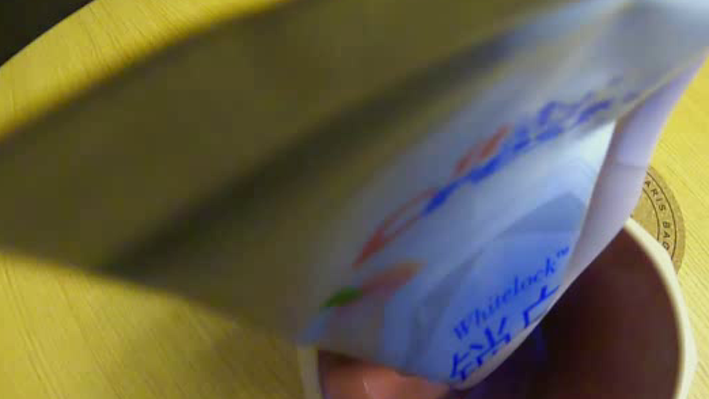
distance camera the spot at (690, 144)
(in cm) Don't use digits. Twenty centimetres.
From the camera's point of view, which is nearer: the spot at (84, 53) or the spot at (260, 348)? The spot at (260, 348).
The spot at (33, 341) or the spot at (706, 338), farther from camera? The spot at (33, 341).
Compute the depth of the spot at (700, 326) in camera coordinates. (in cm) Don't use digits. Fifteen centimetres.
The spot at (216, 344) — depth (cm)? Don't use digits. Seventeen centimetres.
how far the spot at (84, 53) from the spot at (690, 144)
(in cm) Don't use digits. Forty-four centimetres.
